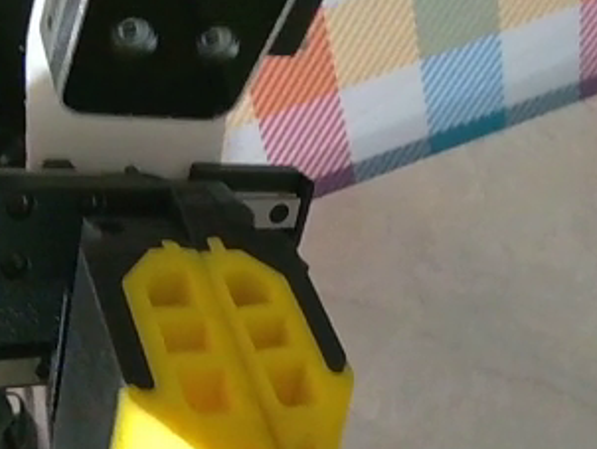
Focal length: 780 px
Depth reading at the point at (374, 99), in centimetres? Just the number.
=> 81.9
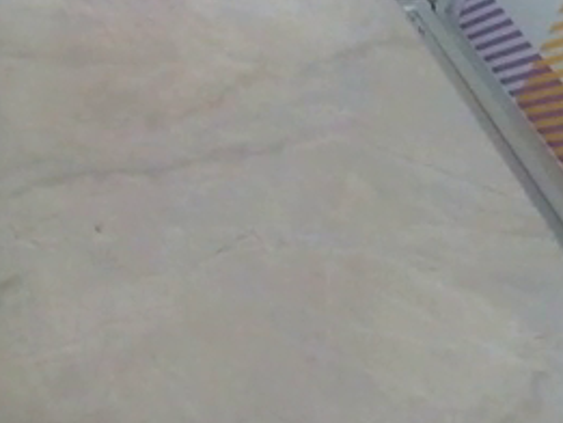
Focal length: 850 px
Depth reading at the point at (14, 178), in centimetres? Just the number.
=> 36.6
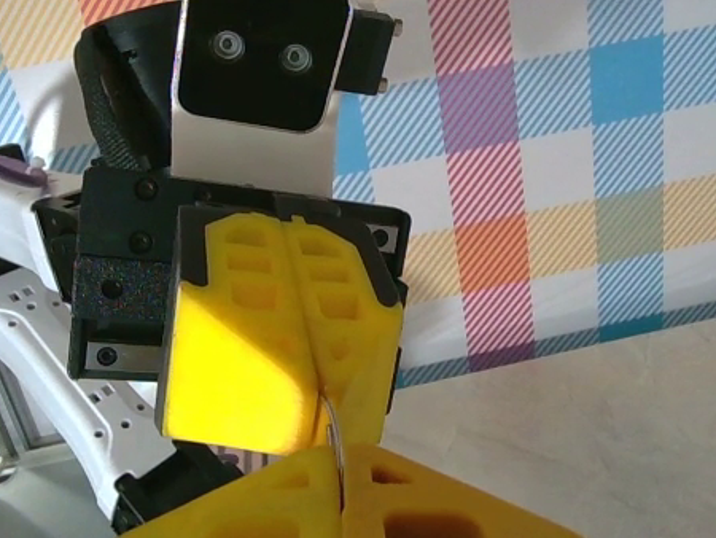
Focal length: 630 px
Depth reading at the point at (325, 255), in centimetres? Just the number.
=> 15.6
